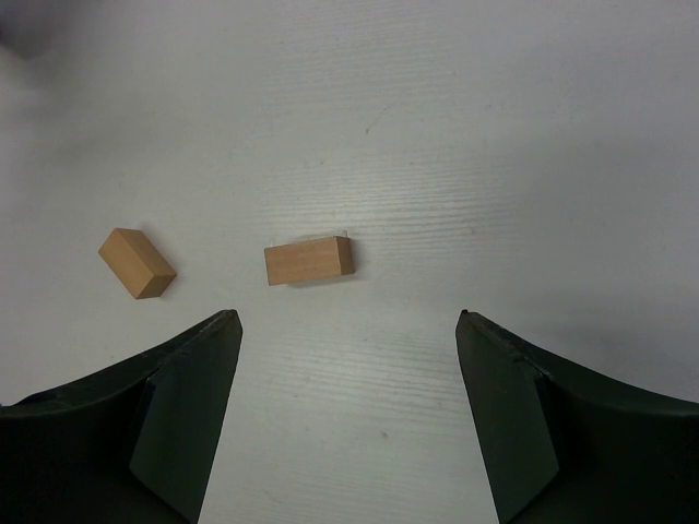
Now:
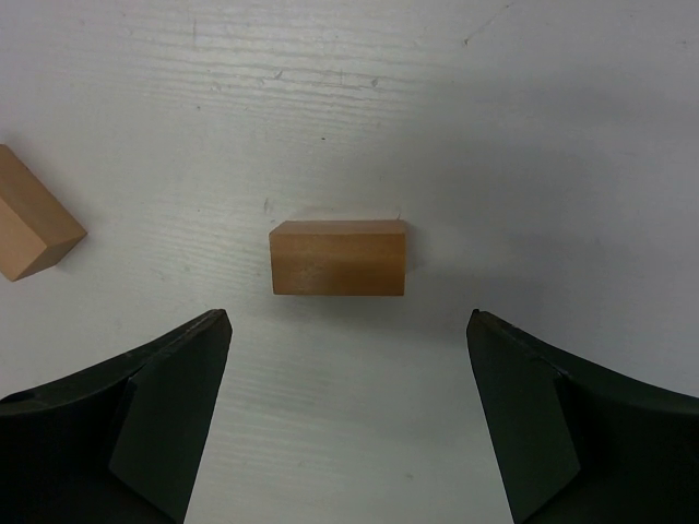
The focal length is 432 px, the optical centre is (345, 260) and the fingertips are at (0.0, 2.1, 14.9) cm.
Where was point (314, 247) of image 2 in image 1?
[288, 253]
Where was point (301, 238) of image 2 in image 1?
[281, 248]
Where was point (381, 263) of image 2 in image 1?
[327, 257]
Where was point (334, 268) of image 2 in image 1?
[302, 264]
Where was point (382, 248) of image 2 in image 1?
[326, 248]
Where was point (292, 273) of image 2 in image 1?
[278, 271]
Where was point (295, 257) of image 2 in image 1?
[279, 260]
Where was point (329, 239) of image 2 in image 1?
[296, 247]
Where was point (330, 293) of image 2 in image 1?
[303, 279]
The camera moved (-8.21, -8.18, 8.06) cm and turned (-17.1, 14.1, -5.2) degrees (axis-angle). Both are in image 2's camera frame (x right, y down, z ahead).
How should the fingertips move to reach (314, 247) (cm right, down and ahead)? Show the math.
In image 1: (288, 253)
Lens distortion: small
Corrected for the turn = (288, 253) rotated by (17.1, -14.1, 5.2) degrees = (174, 102)
Disparity in y = 102 - 247 = -145 px
Pixels from centre = 102 - 260 = -158 px
Depth = (focal length * move down - pixels from centre * move ahead) / disparity = (432 * (-8.18) - (-158) * 8.06) / (-145) = (-3533.76 - (-1273.48)) / (-145) = -2260.28 / (-145) = 15.6 cm
Right of the camera = (x - centre x) * depth / focal length = (314 - 345) * 15.6 / 432 = -1.1 cm
Down from the camera = (y - centre y) * depth / focal length = (247 - 260) * 15.6 / 432 = -0.5 cm
Offset = (right, down, depth) - fingertips = (-1.1, -0.5, 15.6) - (0.0, 2.1, 14.9) = (-1.1, -2.6, 0.7) cm
Between the fingers? no
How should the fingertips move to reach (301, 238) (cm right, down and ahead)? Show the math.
In image 1: (281, 248)
Lens distortion: small
Corrected for the turn = (281, 248) rotated by (17.1, -14.1, 5.2) degrees = (166, 95)
Disparity in y = 95 - 238 = -143 px
Pixels from centre = 95 - 260 = -165 px
Depth = (focal length * move down - pixels from centre * move ahead) / disparity = (432 * (-8.18) - (-165) * 8.06) / (-143) = (-3533.76 - (-1329.9)) / (-143) = -2203.86 / (-143) = 15.4 cm
Right of the camera = (x - centre x) * depth / focal length = (301 - 345) * 15.4 / 432 = -1.6 cm
Down from the camera = (y - centre y) * depth / focal length = (238 - 260) * 15.4 / 432 = -0.8 cm
Offset = (right, down, depth) - fingertips = (-1.6, -0.8, 15.4) - (0.0, 2.1, 14.9) = (-1.6, -2.9, 0.5) cm
Between the fingers? no
